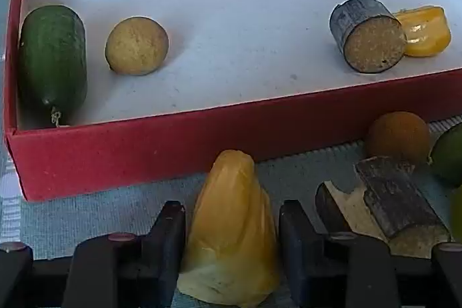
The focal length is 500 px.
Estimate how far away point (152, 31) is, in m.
0.242
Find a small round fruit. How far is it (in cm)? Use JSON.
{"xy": [135, 45], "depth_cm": 23.8}
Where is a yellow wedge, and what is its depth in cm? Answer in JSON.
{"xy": [422, 32], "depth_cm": 27.4}
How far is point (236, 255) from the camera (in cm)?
12.9
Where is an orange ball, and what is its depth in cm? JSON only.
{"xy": [397, 137], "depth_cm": 19.4}
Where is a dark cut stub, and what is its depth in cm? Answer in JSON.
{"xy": [367, 45], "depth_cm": 25.7}
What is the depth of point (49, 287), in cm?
9.1
